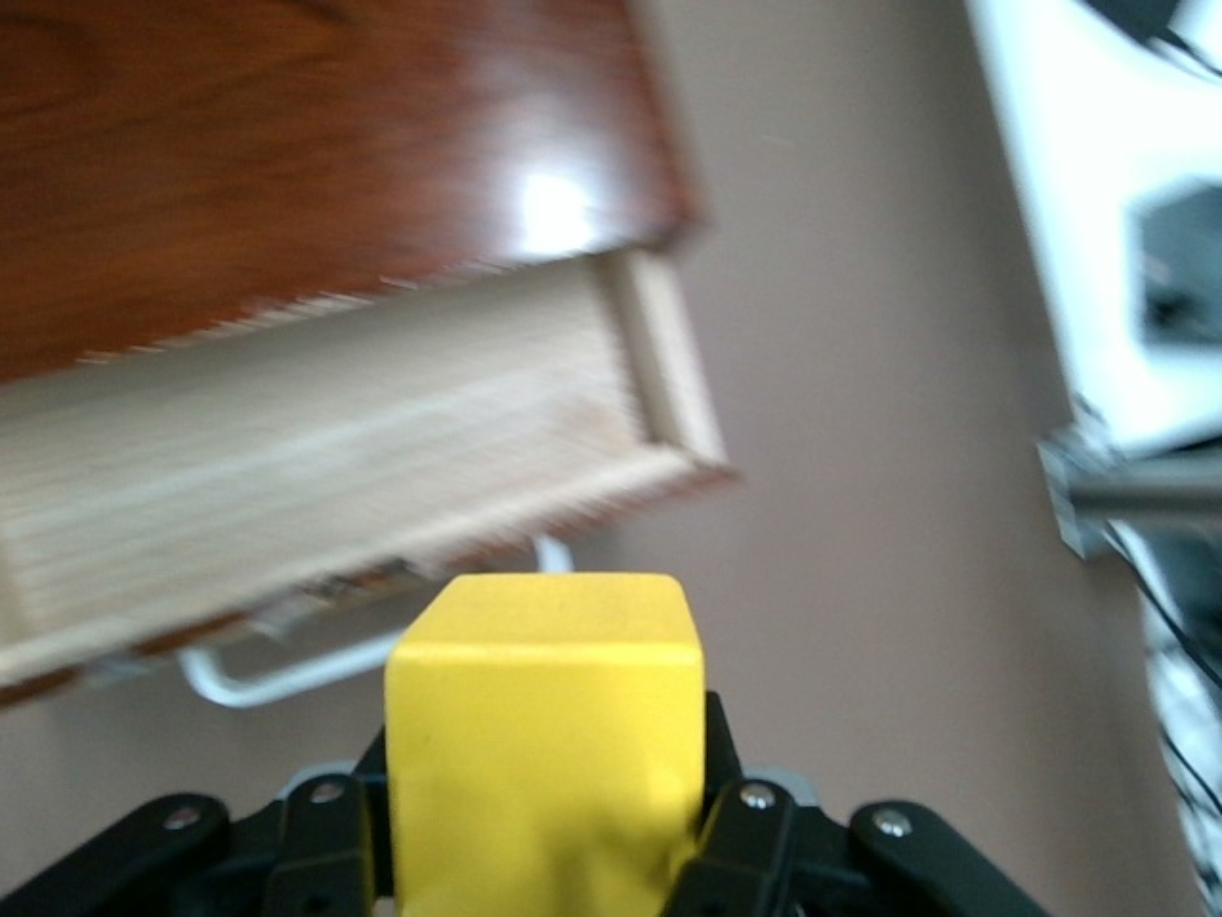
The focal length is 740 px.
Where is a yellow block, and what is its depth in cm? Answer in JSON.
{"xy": [545, 696], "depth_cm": 11.3}
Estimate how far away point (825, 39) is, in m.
0.545
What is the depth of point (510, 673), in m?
0.113
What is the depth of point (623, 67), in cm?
29.0
